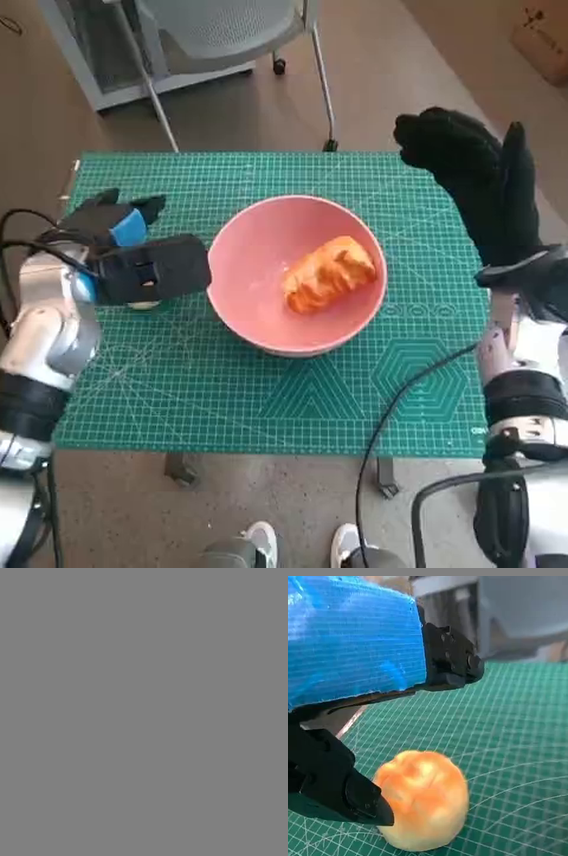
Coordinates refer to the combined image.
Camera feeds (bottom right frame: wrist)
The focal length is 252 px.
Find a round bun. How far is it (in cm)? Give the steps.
Pixel: (420, 799)
Edges: (416, 750), (427, 850)
Size in pixels = √((427 - 416)² + (850 - 750)²) = 101 px
Actual size ≈ 7.0 cm
Distance from the camera = focal length × actual size / size in pixels = 252 × 7.0 / 101 = 17.5 cm
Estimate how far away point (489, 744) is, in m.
0.244
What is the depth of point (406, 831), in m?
0.163
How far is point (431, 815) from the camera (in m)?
0.161
